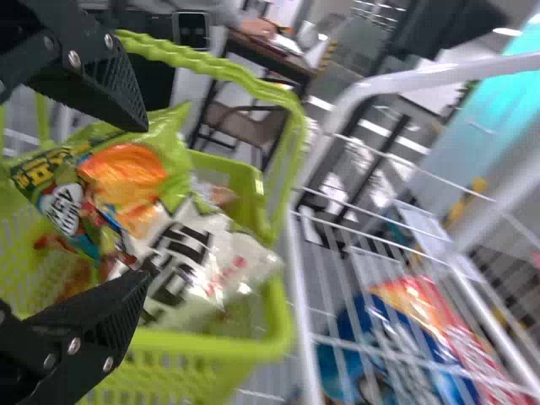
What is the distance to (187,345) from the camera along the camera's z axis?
235 mm

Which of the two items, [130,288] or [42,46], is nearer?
[42,46]

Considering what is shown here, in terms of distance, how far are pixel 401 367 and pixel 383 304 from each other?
0.068m

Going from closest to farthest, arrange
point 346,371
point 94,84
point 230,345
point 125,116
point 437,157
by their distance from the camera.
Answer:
point 94,84, point 125,116, point 230,345, point 346,371, point 437,157

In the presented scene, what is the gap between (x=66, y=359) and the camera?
0.105m

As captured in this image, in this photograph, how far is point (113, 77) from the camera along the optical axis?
0.434 feet

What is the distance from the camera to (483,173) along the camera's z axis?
5.789 ft

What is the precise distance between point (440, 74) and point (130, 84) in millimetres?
289

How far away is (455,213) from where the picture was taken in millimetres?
1892

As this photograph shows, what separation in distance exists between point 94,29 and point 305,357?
0.746 feet

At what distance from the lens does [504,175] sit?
5.451ft

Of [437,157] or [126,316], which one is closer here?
[126,316]

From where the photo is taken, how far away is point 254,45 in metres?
1.111

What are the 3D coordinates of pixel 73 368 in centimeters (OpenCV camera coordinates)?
(-6.6, 5.6, 10.9)

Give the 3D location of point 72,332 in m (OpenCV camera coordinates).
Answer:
(-0.066, 0.044, 0.108)

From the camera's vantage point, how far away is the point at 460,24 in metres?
1.498

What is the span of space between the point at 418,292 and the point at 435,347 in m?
0.075

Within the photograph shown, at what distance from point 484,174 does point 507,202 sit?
5.243ft

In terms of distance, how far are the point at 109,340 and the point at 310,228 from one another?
6.785ft

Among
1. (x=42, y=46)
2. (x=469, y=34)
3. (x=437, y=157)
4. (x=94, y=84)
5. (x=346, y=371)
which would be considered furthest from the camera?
(x=437, y=157)

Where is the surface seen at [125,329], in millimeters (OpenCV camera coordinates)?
(-65, 57, 145)

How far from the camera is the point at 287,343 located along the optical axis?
0.266 meters

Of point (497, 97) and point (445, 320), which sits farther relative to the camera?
point (497, 97)
